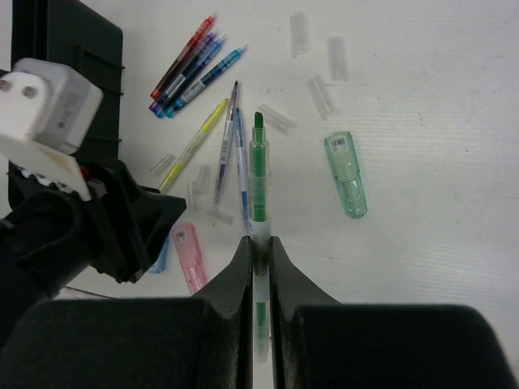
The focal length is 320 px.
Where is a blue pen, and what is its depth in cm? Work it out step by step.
Pixel: (233, 57)
Endpoints: (166, 114), (246, 46)
Apparent size = sqrt((246 - 166)^2 + (114 - 46)^2) = 105 px
Actual size ≈ 12.0 cm
Distance from the camera = focal length * actual size / apparent size = 320 * 12.0 / 105 = 36.6 cm
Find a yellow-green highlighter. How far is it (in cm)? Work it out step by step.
Pixel: (339, 146)
Endpoints: (336, 132), (357, 217)
Apparent size = sqrt((357 - 336)^2 + (217 - 132)^2) = 88 px
Actual size ≈ 8.6 cm
Distance from the camera = focal length * actual size / apparent size = 320 * 8.6 / 88 = 31.3 cm
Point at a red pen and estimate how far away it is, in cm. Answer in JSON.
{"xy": [175, 68], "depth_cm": 37.0}
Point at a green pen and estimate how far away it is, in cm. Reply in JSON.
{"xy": [260, 232], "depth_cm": 13.4}
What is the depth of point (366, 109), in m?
0.313
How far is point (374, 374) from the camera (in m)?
0.029
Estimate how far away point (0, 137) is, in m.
0.159
